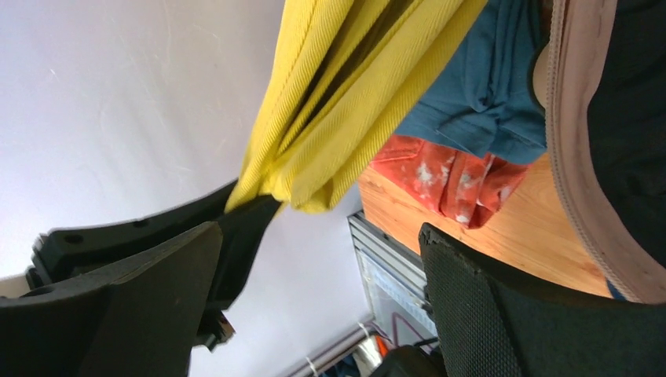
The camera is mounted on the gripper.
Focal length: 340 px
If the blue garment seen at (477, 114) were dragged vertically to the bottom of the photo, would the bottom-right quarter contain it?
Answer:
yes
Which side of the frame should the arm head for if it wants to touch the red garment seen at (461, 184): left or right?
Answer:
right
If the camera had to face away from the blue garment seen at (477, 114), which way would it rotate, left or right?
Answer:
left
